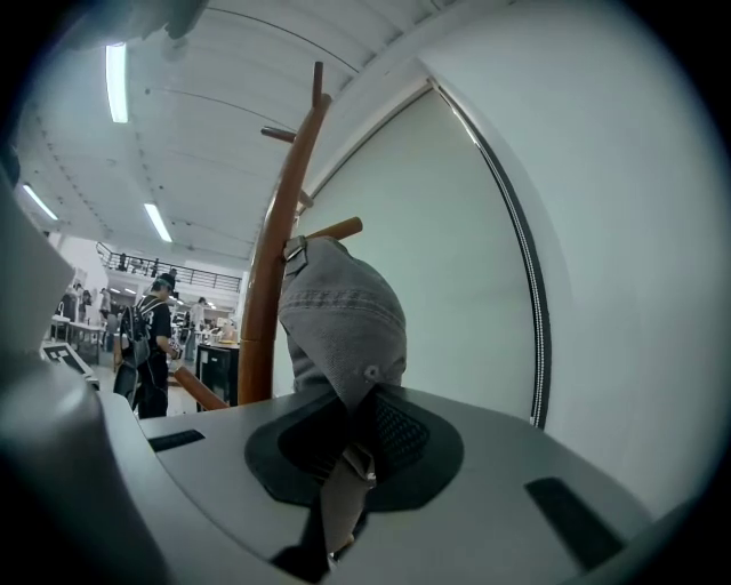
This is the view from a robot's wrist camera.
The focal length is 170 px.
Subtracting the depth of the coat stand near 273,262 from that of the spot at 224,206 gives 181.7 cm.
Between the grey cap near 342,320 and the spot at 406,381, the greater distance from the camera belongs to the spot at 406,381.
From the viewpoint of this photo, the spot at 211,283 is 398.6 cm away.
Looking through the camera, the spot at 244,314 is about 13.9 cm away.
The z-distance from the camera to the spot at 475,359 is 40.4 cm.
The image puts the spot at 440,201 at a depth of 54.2 cm.
